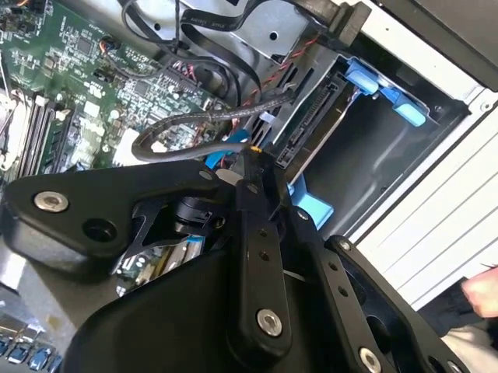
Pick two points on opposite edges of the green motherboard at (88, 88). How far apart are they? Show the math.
True size ~ 17.5 cm
Edges: (21, 90), (198, 85)
Size in pixels = sqrt((198 - 21)**2 + (90 - 85)**2) = 177 px
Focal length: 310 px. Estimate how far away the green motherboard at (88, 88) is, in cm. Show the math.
Distance = focal length * true size / size in pixels = 310 * 17.5 / 177 = 30.6 cm
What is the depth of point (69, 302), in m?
0.063
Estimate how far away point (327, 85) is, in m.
0.159
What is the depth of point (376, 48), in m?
0.146
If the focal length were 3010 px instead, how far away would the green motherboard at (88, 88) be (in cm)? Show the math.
Distance = focal length * true size / size in pixels = 3010 * 17.5 / 177 = 297.6 cm
